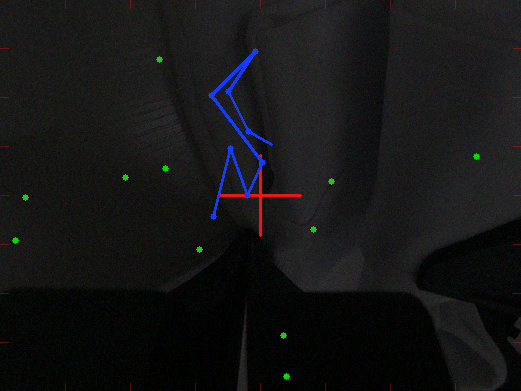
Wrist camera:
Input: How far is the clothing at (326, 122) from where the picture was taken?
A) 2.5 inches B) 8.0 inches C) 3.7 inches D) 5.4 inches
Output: D
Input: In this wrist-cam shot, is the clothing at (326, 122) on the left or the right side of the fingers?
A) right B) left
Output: A
